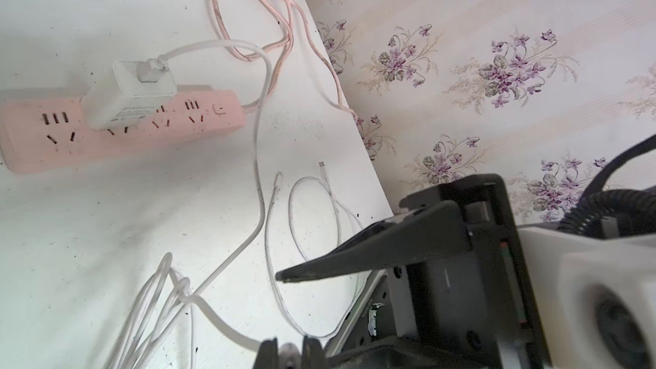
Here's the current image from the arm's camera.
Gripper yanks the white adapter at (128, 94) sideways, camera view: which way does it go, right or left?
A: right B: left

A

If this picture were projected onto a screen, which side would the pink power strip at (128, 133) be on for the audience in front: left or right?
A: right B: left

B

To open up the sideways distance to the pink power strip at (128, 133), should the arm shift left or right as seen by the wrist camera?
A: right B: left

A

